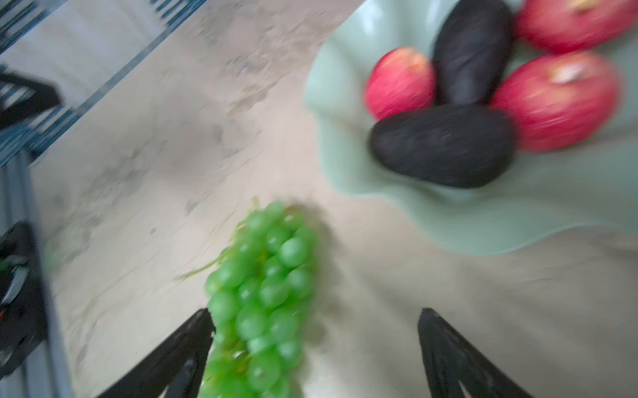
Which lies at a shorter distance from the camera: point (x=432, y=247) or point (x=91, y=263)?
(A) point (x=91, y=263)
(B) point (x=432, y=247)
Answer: (B) point (x=432, y=247)
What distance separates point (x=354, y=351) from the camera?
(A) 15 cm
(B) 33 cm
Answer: (A) 15 cm
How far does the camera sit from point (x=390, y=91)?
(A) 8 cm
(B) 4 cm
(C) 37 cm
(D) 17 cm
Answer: (D) 17 cm
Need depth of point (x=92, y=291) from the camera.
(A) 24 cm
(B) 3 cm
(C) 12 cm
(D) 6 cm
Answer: (A) 24 cm
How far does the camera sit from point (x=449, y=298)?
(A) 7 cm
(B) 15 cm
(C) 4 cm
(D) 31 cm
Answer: (B) 15 cm
